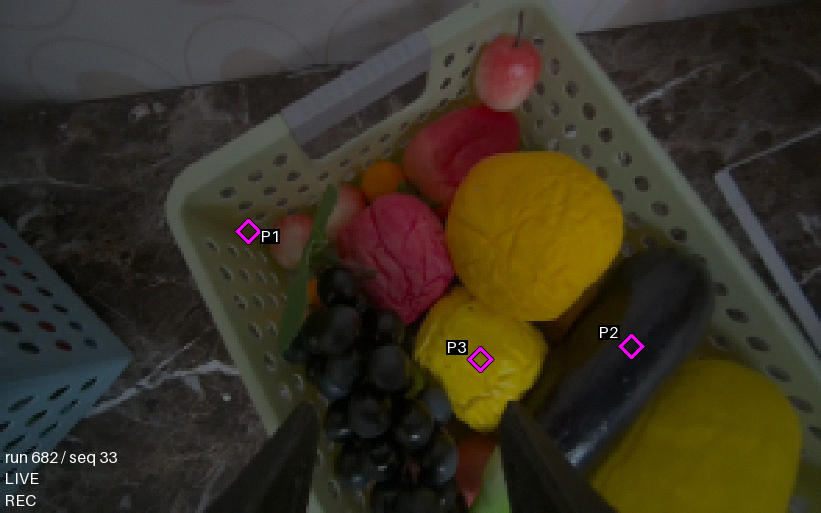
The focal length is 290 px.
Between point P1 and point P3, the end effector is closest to point P3.
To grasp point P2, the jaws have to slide right.
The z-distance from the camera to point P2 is five inches.
